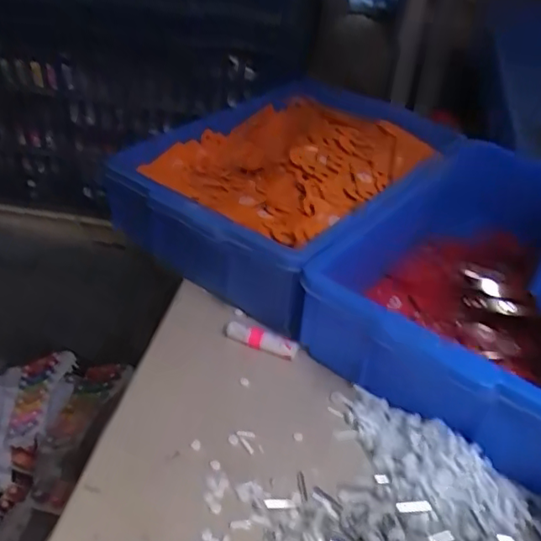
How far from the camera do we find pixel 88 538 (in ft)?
1.207

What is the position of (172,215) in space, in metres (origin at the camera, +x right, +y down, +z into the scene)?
(-0.090, -0.050, 0.522)

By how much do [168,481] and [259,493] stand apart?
0.065 metres

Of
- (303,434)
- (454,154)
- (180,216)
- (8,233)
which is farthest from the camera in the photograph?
(8,233)

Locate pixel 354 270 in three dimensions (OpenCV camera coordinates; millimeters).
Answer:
(78, 0, 531)

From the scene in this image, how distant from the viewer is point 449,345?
0.394 metres

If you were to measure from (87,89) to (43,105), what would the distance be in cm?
11.4

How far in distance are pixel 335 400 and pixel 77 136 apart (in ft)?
2.753

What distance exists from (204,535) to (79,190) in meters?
0.943

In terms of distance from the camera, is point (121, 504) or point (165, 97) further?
point (165, 97)

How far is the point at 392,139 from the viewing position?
29.16 inches

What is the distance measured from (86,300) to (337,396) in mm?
856

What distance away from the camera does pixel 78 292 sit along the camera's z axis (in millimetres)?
1212

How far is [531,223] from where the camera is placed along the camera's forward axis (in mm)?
741

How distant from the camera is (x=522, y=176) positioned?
28.66 inches

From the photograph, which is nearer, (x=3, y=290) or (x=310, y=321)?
(x=310, y=321)

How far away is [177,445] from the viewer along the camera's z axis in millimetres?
429

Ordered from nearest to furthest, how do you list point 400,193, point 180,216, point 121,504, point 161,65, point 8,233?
point 121,504 < point 180,216 < point 400,193 < point 161,65 < point 8,233

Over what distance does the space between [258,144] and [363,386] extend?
38.8 centimetres

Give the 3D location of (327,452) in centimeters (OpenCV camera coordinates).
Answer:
(4.4, 14.0, 43.8)

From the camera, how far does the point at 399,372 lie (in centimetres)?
43.0

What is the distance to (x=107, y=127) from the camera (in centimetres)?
105.9

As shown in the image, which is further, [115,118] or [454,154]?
[115,118]
